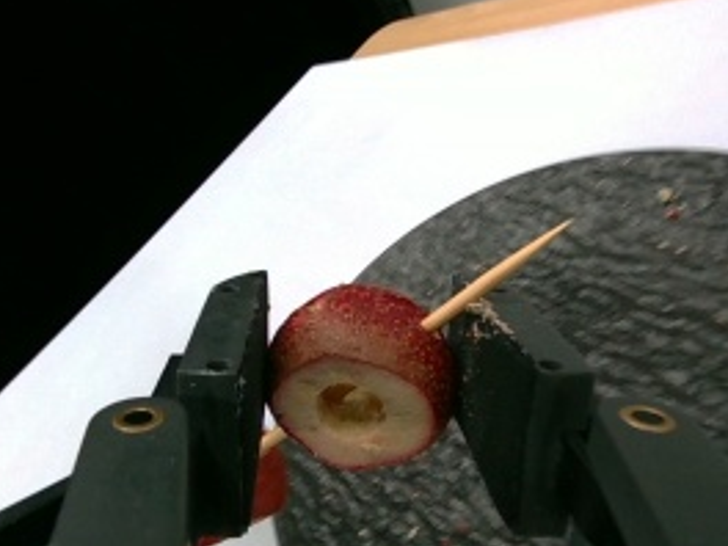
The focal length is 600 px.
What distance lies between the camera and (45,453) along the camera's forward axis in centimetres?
37.9

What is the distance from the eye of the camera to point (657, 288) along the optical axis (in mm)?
210

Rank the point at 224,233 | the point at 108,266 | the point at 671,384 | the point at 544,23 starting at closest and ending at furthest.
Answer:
the point at 671,384
the point at 544,23
the point at 224,233
the point at 108,266

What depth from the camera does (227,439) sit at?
0.240 feet

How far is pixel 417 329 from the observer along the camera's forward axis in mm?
95

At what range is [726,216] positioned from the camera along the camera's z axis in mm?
208

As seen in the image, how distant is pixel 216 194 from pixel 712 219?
40.6cm

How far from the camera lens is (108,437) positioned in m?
0.064

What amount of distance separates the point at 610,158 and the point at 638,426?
0.201m

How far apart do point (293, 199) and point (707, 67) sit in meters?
0.258

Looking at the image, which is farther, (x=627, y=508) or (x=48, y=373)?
(x=48, y=373)

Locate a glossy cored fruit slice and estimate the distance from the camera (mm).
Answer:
(359, 379), 90 mm

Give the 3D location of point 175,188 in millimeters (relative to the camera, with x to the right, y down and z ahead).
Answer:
(-306, -136, 949)

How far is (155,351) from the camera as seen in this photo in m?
0.391

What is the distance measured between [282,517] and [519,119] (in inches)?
9.85

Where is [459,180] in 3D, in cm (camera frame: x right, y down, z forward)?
(5.2, -5.1, 33.9)

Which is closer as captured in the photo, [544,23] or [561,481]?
[561,481]

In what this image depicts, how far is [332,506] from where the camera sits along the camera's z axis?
0.209 meters
